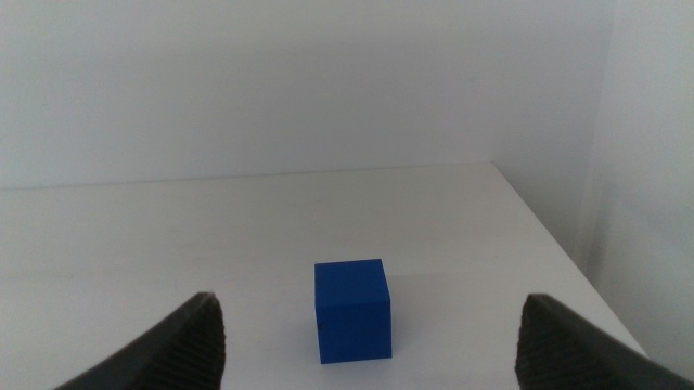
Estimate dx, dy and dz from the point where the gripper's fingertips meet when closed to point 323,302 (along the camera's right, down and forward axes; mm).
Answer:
(-18, 36, 198)

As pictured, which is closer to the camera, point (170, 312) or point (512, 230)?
point (170, 312)

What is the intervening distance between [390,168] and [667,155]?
31.1 cm

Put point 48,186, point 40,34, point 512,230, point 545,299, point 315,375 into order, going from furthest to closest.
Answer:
point 48,186 → point 40,34 → point 512,230 → point 315,375 → point 545,299

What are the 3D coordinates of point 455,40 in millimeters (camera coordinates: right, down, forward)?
(140, -190, 594)

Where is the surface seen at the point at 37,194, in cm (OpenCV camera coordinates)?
(-40.2, -0.4, 65.5)

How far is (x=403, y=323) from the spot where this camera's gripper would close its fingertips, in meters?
0.262

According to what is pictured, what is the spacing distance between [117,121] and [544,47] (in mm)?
543

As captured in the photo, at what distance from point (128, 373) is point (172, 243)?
1.471ft

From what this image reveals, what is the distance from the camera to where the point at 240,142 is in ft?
2.119

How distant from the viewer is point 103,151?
0.650 metres

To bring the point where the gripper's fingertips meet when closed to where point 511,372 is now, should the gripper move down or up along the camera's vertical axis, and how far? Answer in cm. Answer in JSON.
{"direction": "down", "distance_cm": 8.1}

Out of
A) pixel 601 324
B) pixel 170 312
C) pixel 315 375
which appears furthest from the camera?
pixel 170 312

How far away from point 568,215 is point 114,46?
635mm

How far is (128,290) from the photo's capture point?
432mm

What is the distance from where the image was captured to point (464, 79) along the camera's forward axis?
0.613 m

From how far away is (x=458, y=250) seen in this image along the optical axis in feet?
1.509

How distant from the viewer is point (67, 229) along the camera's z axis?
1.816 feet

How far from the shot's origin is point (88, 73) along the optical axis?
605mm

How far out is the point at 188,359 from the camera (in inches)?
3.78

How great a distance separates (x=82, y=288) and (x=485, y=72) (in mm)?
503

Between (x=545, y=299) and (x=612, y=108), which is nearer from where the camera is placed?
(x=545, y=299)

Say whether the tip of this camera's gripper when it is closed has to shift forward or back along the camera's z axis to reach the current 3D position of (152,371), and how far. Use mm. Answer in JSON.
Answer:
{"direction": "back", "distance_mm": 37}

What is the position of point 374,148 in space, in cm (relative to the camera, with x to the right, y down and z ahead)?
(4.6, -6.5, 65.0)

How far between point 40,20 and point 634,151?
702 millimetres

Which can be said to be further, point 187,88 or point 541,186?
point 541,186

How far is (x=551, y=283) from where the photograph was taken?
405 millimetres
